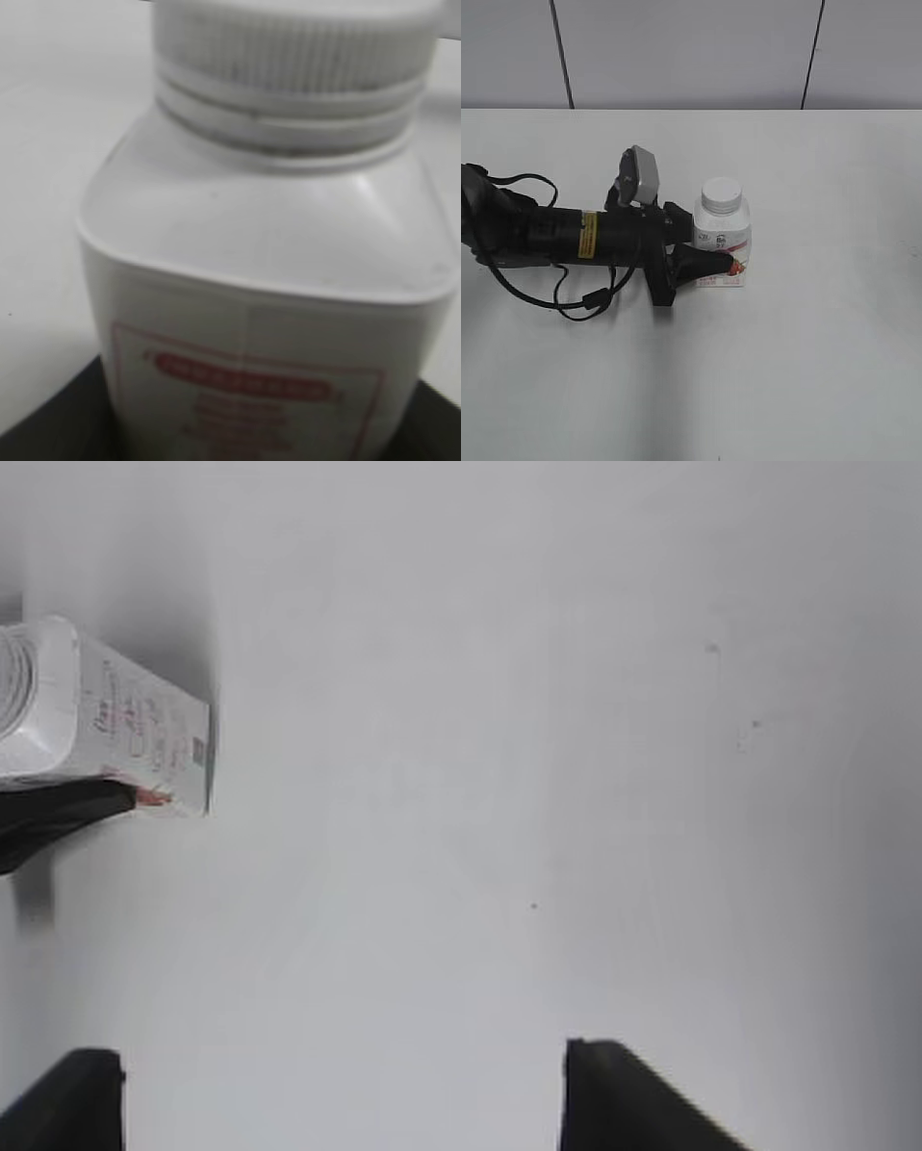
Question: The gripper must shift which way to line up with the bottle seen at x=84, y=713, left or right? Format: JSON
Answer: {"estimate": "left"}

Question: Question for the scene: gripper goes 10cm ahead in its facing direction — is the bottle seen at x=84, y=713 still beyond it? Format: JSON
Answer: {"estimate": true}

